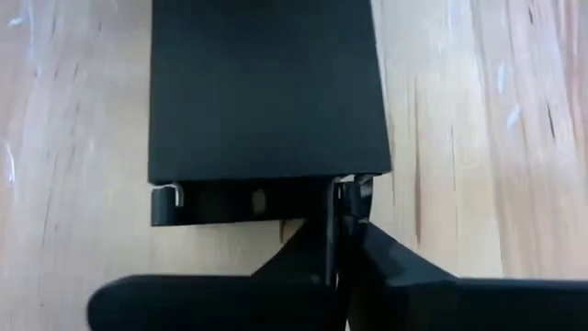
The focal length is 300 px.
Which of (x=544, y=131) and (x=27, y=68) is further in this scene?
(x=544, y=131)

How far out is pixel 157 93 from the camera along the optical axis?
0.206 ft

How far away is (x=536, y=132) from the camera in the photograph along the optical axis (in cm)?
12.8

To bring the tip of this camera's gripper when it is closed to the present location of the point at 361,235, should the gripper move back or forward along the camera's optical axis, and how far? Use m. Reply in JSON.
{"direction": "back", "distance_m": 0.032}

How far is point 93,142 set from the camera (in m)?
0.094

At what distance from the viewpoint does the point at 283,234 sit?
0.098m

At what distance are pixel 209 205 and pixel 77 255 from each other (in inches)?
1.66

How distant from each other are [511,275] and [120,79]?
160 millimetres

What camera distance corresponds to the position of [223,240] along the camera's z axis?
0.315 feet

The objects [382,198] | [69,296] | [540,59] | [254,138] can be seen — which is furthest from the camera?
[540,59]

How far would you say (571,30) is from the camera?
140 mm

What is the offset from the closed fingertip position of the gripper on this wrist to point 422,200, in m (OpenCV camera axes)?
(0.038, -0.007, 0.004)

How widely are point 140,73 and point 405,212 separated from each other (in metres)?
0.107

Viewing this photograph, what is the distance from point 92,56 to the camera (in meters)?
0.100

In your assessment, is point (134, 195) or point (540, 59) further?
point (540, 59)

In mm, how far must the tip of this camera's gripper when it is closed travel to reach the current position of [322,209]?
20

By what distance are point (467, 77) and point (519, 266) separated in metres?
0.079

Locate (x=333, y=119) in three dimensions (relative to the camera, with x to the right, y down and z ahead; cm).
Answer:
(0.8, -1.1, 6.5)

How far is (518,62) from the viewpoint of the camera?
5.20 inches

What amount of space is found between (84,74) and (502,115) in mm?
161

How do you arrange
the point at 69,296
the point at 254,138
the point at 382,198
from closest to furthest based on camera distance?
the point at 254,138, the point at 69,296, the point at 382,198

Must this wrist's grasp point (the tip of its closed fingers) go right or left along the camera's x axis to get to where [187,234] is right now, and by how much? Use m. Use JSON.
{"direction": "left", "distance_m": 0.045}

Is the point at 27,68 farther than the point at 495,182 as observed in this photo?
No

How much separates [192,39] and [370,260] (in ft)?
0.204

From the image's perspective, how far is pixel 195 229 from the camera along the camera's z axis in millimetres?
95

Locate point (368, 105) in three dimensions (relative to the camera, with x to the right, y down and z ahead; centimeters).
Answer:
(1.6, -1.4, 6.6)

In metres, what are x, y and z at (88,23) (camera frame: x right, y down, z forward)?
(-0.072, -0.050, 0.102)
